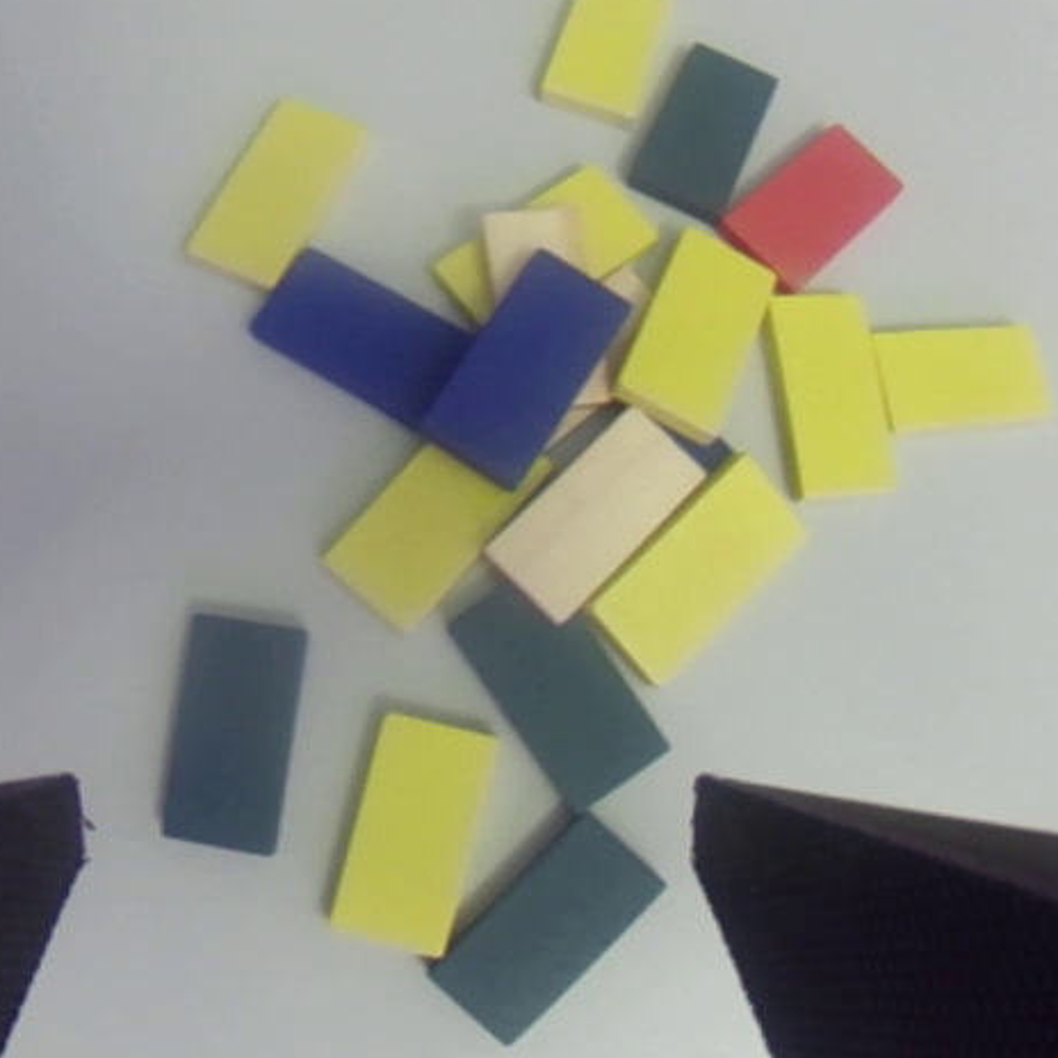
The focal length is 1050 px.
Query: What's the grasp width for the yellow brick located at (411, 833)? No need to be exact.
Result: 21 millimeters
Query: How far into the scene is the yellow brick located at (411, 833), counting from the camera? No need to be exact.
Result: 181 millimeters
